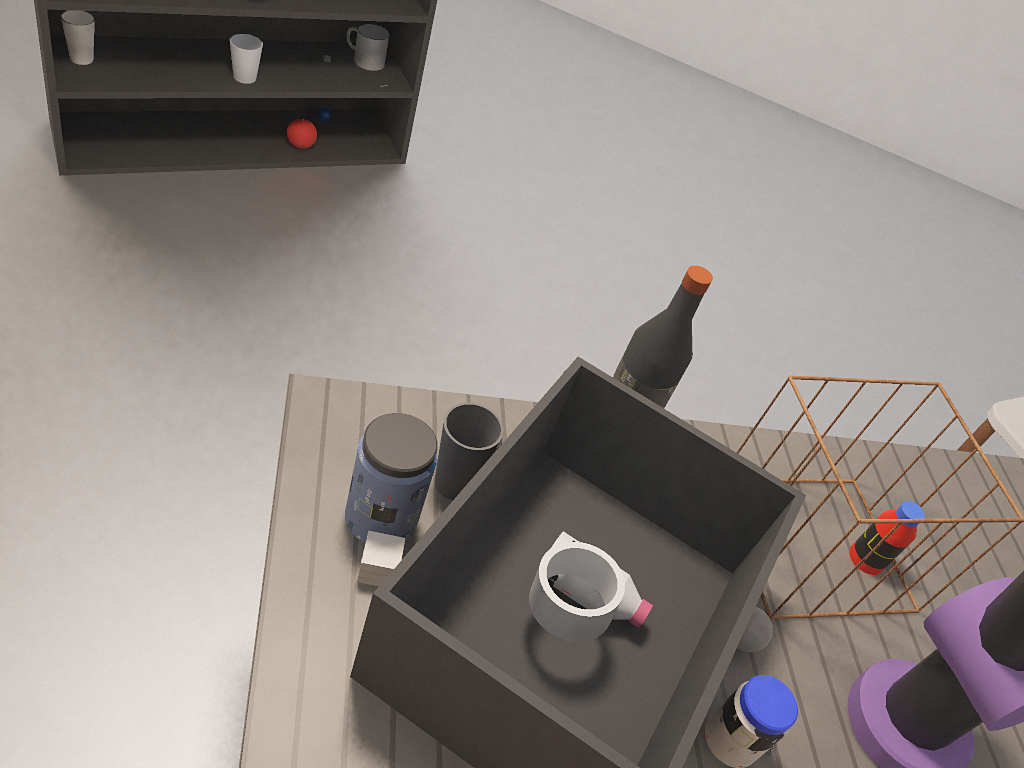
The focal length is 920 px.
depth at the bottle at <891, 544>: 1.148 metres
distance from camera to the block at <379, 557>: 0.987 metres
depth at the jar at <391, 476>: 0.946 metres
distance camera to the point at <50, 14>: 2.231 metres
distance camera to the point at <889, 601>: 1.174 metres
